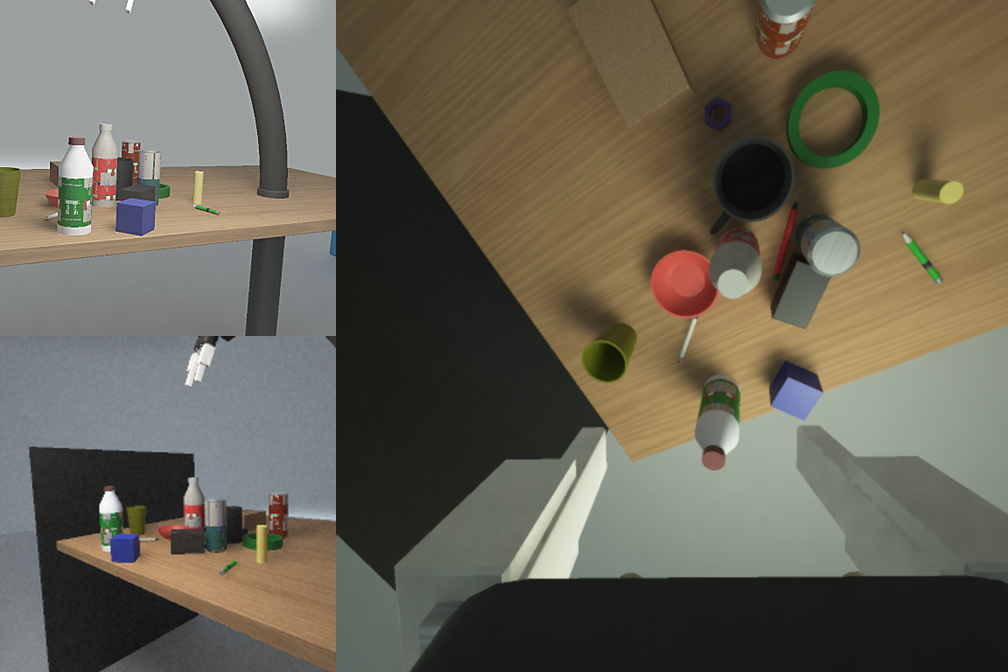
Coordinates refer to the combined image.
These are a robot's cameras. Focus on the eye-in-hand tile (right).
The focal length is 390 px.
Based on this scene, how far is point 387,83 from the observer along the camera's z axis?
55.9 cm

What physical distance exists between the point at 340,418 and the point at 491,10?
1.825ft

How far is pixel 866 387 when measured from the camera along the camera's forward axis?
128.9 centimetres

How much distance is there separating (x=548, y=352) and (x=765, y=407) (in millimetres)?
520

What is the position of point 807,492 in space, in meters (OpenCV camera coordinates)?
(0.523, 0.602, 1.498)

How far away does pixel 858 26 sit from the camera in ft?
1.446

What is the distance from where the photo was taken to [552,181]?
1.873 feet

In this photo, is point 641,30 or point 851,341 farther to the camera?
point 851,341

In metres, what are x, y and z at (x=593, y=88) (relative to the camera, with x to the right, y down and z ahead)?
(-0.103, -0.326, 0.513)

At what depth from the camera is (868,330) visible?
0.572 metres

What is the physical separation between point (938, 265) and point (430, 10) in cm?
75.1

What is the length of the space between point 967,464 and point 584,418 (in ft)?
4.276

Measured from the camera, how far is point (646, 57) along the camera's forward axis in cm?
44.0

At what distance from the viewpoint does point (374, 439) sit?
521 mm

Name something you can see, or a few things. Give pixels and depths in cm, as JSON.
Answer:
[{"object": "bowl", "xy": [683, 285], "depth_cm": 59.2}, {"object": "bottle", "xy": [736, 260], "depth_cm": 40.9}, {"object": "can", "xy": [827, 245], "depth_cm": 41.1}, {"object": "pen", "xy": [785, 242], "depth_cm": 53.6}, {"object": "mug", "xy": [753, 180], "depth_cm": 51.8}, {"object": "block", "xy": [798, 292], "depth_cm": 51.5}]

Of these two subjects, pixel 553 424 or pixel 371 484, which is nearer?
pixel 371 484

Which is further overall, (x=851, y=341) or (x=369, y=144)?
(x=369, y=144)

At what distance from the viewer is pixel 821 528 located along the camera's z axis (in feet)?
5.104
